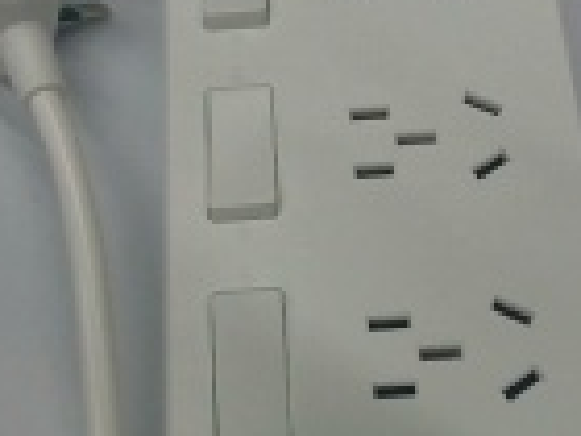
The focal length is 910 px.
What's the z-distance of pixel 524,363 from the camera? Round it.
about 7 in
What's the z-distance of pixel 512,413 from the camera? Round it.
about 6 in
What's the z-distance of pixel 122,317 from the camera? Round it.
about 8 in
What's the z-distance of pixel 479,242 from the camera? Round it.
about 7 in
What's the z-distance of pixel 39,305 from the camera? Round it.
about 8 in
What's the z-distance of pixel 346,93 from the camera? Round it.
about 7 in
